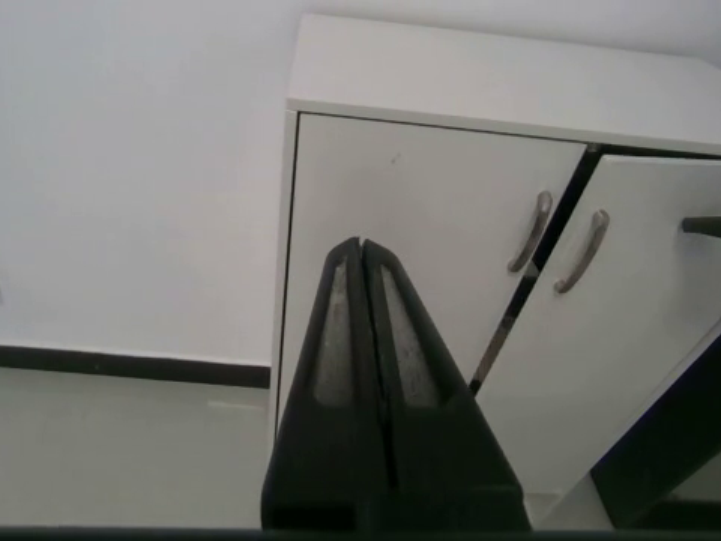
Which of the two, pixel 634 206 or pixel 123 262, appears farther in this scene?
pixel 123 262

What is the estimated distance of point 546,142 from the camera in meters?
0.392

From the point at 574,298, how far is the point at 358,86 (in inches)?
11.87

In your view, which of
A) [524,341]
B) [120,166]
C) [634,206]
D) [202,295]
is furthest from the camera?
[202,295]

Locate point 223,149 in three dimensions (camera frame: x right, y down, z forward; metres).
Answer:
(-0.187, -0.164, 0.660)

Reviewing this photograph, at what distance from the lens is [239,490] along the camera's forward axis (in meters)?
0.837

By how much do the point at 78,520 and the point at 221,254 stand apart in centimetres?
46.4

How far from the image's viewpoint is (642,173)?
0.421 meters

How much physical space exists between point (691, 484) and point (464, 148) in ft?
2.336

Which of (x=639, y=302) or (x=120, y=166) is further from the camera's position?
(x=120, y=166)

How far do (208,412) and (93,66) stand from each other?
624mm

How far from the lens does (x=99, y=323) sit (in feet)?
2.835

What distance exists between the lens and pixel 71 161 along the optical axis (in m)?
0.660

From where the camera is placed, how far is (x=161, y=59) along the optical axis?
585 mm

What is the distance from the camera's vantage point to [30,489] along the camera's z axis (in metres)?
0.780

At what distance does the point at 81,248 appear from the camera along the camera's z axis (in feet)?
2.476

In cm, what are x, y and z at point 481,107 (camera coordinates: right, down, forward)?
(9.2, -12.5, 38.9)

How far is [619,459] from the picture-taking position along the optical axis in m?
0.891

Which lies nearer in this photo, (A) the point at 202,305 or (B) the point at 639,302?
(B) the point at 639,302

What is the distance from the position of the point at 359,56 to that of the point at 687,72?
37.3 cm

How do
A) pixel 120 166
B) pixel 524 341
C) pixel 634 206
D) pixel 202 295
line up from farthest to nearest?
1. pixel 202 295
2. pixel 120 166
3. pixel 524 341
4. pixel 634 206

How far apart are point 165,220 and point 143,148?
4.60 inches

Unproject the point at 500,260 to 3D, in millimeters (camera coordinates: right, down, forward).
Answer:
(128, -9, 469)
